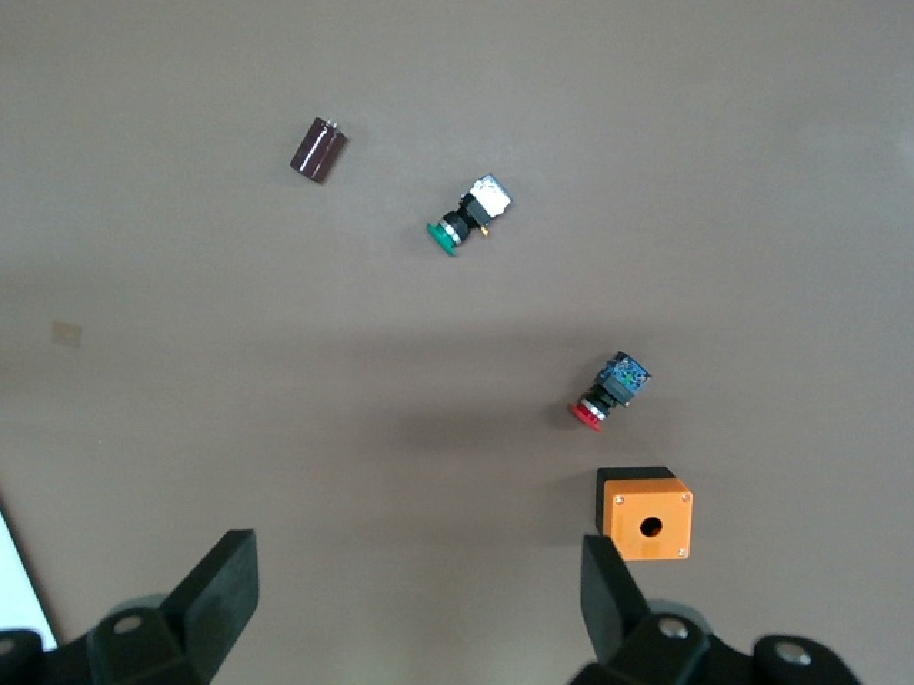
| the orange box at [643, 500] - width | 4 inches |
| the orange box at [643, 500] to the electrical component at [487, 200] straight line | 13 inches |
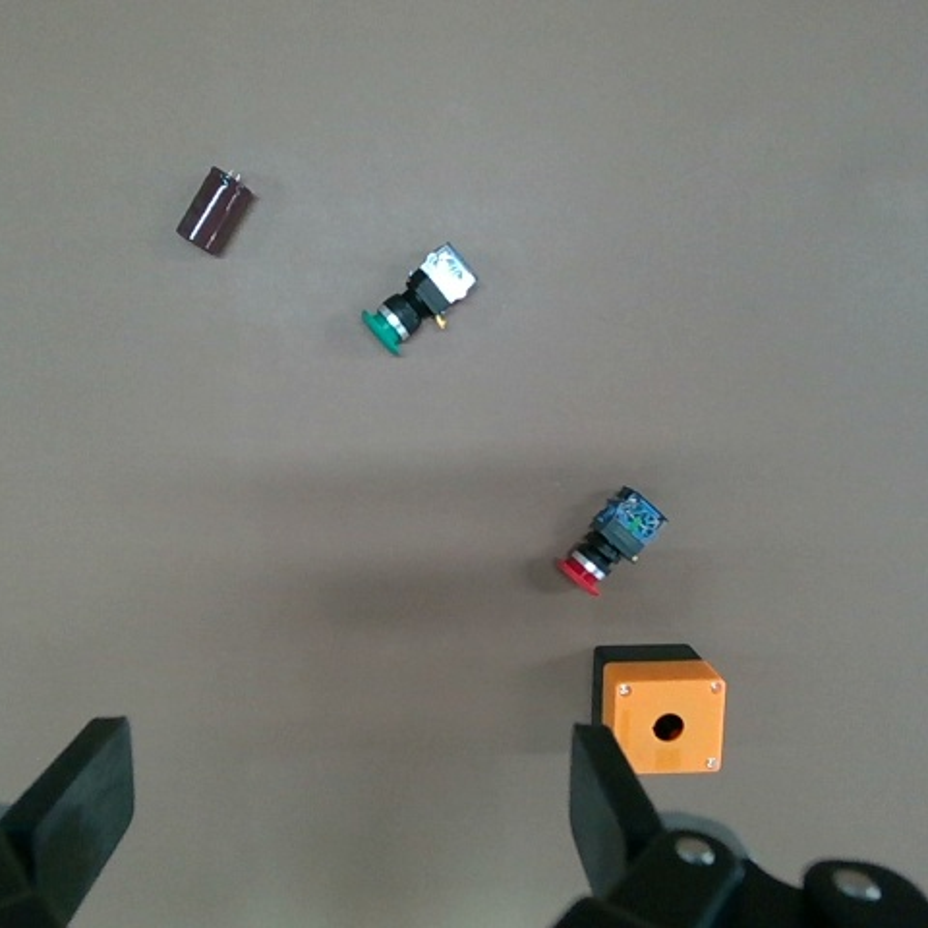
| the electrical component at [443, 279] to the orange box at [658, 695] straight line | 13 inches |
